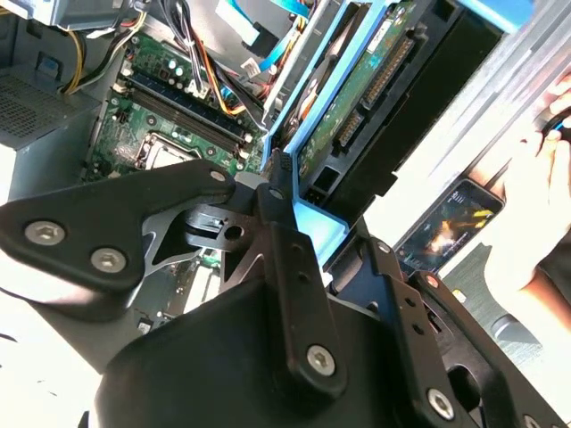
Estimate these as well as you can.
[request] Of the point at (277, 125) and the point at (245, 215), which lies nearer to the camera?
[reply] point at (245, 215)
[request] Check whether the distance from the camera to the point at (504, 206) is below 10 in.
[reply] No
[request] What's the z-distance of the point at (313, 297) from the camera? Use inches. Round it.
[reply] 3
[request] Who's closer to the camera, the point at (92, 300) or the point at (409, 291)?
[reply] point at (92, 300)
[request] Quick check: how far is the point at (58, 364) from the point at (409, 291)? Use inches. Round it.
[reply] 3
